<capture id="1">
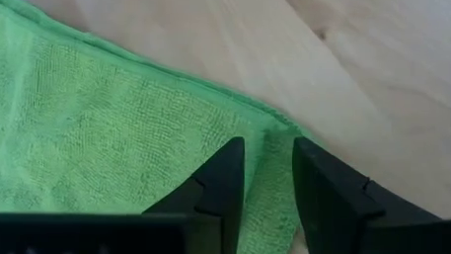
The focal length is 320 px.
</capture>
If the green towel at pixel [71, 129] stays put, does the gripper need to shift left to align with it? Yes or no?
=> yes
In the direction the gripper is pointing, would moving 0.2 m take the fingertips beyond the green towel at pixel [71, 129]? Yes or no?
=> yes
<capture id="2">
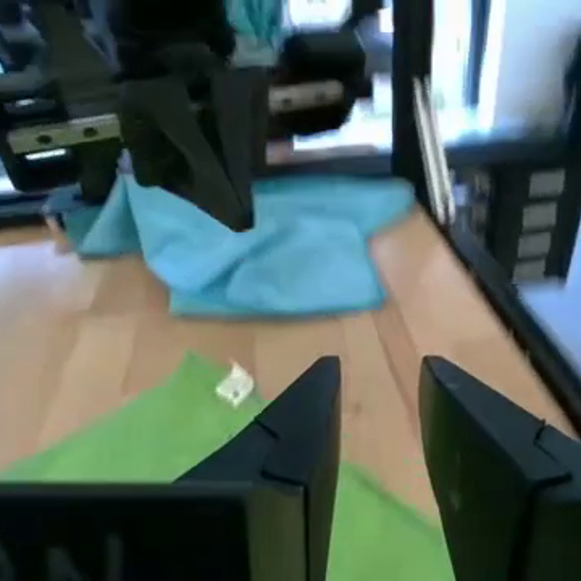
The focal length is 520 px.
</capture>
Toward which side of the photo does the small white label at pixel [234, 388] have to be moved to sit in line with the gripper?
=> right
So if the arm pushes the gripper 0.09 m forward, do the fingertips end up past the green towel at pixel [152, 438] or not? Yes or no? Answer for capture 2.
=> no
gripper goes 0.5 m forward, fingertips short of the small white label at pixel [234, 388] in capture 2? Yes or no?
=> no
